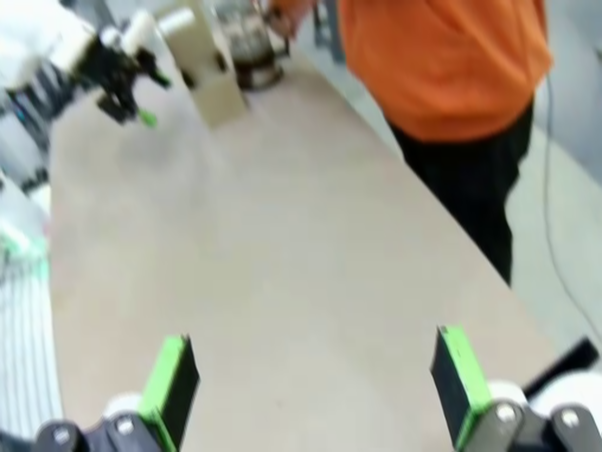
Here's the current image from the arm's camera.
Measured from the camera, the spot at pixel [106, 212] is 71.4 cm away.
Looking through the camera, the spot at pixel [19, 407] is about 66.6 cm away.
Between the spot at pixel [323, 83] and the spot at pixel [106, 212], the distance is 46.6 cm.
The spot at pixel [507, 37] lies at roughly 49.0 cm from the camera.
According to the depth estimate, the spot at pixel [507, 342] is 44.9 cm from the camera.
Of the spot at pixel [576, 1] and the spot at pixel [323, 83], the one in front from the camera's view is the spot at pixel [323, 83].
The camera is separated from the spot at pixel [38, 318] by 79.4 cm.
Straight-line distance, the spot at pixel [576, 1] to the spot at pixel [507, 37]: 293.5 cm.
